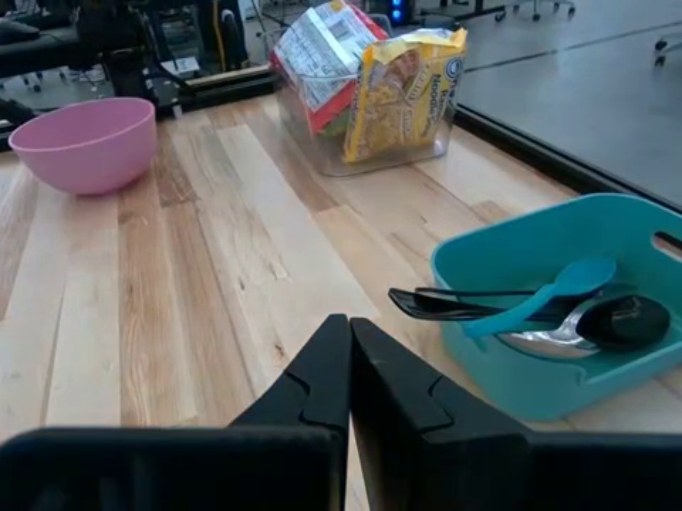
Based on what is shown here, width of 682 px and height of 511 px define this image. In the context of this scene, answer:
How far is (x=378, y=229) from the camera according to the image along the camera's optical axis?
0.402 metres

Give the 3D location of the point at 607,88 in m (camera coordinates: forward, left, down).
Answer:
(2.986, -1.651, -1.039)

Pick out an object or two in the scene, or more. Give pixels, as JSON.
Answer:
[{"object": "clear bin", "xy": [336, 148]}]

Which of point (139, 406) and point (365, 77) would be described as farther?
point (365, 77)

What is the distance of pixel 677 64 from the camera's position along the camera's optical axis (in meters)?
3.220

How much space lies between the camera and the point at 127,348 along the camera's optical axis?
305mm

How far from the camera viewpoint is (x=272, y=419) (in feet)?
0.195

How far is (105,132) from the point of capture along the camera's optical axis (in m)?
0.535

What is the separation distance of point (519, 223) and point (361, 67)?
21.7 cm

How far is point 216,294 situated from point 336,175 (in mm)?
203

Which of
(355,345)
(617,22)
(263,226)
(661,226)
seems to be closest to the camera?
(355,345)

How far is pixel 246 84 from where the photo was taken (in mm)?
723

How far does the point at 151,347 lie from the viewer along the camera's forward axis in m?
0.304

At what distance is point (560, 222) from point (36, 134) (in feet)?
1.717

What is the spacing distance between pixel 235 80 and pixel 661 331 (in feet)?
2.218

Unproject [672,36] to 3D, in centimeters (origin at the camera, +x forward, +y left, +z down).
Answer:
(361.1, -246.0, -163.4)

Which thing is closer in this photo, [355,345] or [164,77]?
[355,345]

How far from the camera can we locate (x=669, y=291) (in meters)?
0.296
